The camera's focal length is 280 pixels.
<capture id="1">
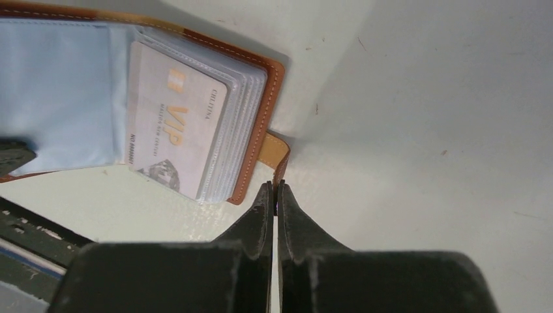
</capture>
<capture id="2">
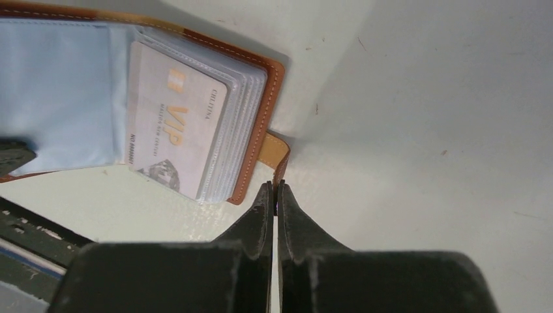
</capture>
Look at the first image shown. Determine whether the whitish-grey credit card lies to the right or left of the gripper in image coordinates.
left
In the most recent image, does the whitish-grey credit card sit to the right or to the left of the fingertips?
left
